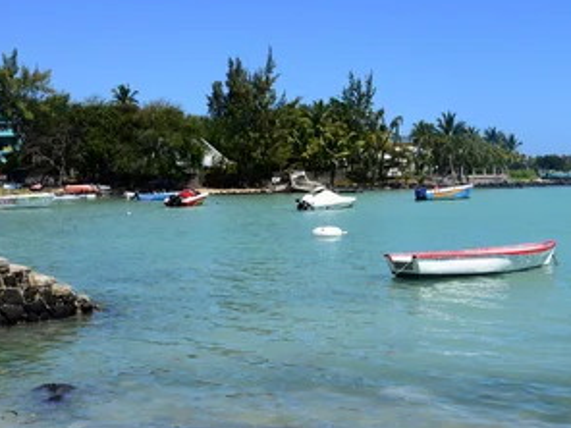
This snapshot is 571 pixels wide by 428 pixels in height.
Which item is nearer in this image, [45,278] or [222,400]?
[222,400]

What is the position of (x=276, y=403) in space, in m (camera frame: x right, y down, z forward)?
(-0.12, 2.67, 11.97)

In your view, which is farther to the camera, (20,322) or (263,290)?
(263,290)

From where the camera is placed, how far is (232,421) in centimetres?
1111

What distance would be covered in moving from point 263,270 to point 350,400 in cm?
1760

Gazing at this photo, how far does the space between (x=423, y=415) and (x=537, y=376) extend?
3.03 metres

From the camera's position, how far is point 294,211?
72.7 m

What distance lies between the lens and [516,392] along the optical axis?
12459mm

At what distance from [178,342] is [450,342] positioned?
209 inches

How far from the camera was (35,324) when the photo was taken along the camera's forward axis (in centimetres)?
1759

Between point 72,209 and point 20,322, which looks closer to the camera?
point 20,322

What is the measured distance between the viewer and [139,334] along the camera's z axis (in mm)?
17382

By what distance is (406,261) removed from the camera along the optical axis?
2579cm

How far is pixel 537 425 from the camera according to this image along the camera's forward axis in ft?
35.4

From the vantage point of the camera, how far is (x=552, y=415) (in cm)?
1122

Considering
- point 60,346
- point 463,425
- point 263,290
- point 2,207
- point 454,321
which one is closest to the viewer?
point 463,425

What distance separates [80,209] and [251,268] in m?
48.0

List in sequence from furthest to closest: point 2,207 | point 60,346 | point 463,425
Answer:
1. point 2,207
2. point 60,346
3. point 463,425

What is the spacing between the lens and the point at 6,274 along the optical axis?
17613mm

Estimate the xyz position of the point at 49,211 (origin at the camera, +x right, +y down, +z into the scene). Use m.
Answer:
(-20.38, -0.26, 73.14)

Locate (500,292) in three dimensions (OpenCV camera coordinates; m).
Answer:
(6.09, 2.21, 23.90)

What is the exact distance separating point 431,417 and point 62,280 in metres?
17.8

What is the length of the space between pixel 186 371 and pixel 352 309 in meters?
7.73
